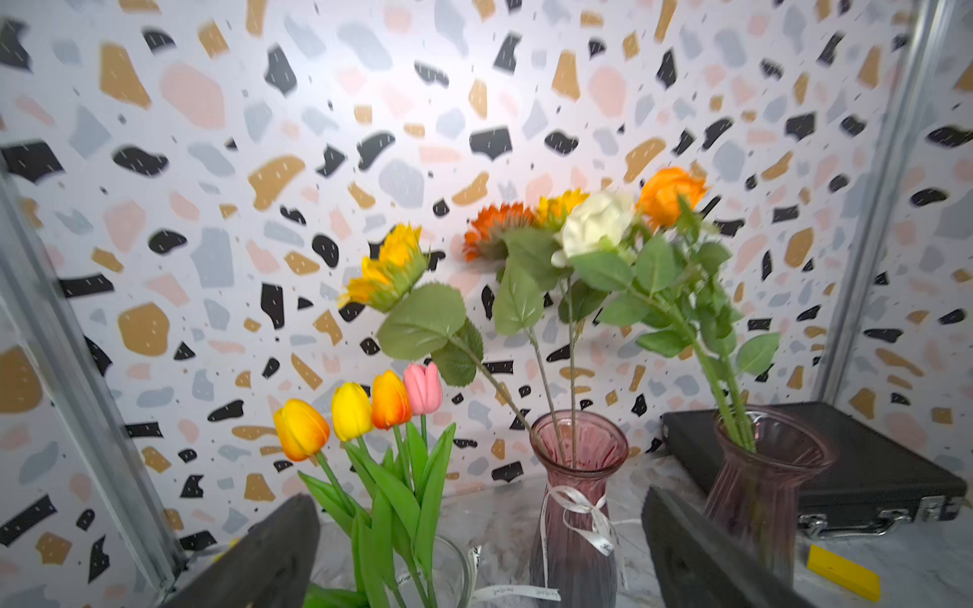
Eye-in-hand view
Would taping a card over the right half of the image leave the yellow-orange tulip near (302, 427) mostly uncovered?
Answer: yes
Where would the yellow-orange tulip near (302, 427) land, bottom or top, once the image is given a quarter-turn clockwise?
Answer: top
